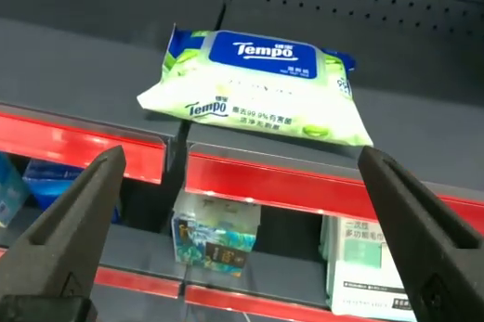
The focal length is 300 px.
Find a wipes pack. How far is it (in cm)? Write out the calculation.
Position in the image: (260, 83)
Edge pixels: (161, 69), (352, 97)
Size in the image = √((352 − 161)² + (97 − 69)²) = 193 px
Real size ≈ 17.9 cm
Distance from the camera = focal length × real size / size in the image = 300 × 17.9 / 193 = 27.8 cm
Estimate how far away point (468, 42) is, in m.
0.43
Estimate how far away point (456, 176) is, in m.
0.28
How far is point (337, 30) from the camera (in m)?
0.42
